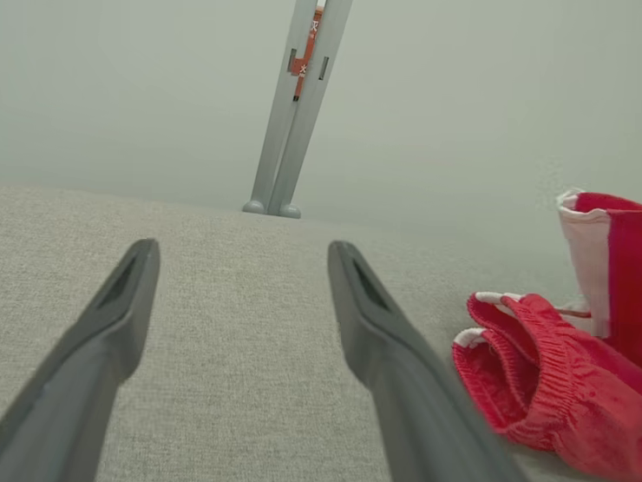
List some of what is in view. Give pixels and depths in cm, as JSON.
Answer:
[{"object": "garment", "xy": [542, 393], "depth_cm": 25.2}]

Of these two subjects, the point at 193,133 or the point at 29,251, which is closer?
the point at 29,251

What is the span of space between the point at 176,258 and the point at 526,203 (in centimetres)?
79.3

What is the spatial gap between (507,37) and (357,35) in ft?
0.80

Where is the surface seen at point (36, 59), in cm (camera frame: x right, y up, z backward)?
(-41.0, 26.8, -54.0)

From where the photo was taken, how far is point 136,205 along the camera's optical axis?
0.39 meters

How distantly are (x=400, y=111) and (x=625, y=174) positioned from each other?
0.51m

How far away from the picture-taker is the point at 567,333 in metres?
0.28

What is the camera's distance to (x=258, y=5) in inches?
23.49

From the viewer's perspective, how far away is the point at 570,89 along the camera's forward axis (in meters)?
0.81

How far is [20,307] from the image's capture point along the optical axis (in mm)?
233

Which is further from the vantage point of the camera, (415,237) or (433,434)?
(415,237)

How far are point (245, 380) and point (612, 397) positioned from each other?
0.20 m

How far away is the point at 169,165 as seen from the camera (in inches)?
26.86

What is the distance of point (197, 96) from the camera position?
0.64 meters

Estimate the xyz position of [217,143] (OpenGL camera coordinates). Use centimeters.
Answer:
(-17.0, 16.3, -68.7)

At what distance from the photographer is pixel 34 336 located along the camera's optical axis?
22.0 centimetres

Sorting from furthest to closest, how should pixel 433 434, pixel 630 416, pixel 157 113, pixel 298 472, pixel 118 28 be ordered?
pixel 157 113, pixel 118 28, pixel 630 416, pixel 298 472, pixel 433 434
